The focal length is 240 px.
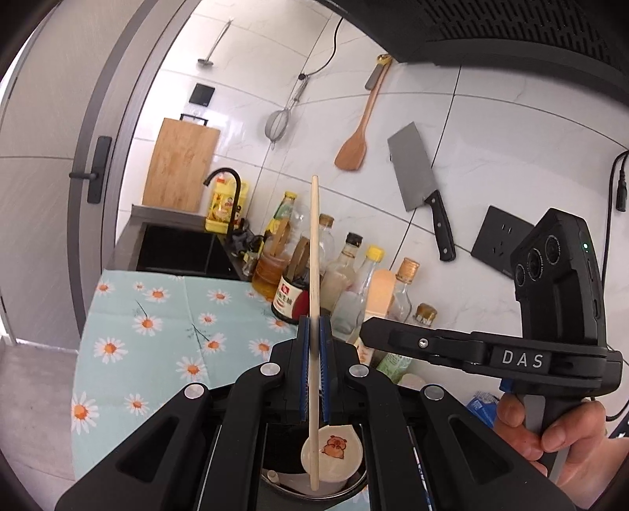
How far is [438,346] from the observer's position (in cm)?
10.2

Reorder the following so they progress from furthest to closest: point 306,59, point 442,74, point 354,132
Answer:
point 306,59, point 354,132, point 442,74

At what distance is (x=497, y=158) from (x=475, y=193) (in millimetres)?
77

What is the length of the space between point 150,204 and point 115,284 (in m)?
0.534

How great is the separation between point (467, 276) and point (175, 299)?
562mm

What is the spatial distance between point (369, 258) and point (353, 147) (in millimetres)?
306

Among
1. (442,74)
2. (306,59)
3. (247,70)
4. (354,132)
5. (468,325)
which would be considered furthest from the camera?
(306,59)

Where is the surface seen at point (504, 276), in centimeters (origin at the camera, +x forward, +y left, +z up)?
(28.4, -28.4, -2.0)

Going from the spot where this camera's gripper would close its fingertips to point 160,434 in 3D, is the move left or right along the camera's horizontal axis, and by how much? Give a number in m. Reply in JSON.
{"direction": "left", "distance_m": 0.045}

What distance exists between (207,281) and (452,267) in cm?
55.2

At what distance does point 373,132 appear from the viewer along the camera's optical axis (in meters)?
0.517

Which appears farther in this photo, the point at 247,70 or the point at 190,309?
the point at 247,70

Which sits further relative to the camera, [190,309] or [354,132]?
[354,132]

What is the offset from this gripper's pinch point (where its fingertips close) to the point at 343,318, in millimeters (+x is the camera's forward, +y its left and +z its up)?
(325, -53, -71)

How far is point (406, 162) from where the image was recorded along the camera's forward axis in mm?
428

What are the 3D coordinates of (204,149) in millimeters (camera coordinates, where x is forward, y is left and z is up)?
(820, 445, 450)

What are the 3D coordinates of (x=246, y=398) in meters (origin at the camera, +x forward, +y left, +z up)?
(0.064, 0.021, -0.042)

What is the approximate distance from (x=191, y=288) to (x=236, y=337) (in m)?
0.185

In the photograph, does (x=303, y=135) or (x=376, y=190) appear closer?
(x=376, y=190)

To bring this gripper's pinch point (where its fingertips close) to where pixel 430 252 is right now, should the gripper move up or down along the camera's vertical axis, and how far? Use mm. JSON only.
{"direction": "up", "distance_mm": 54}

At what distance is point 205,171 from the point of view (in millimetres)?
865

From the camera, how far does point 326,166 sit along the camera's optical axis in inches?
25.46

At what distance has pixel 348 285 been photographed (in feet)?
1.559

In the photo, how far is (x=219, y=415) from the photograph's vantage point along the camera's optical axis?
0.063 meters

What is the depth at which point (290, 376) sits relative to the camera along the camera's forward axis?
0.259ft

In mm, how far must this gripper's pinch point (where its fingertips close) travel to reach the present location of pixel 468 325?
318

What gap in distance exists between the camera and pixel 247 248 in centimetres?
81.0
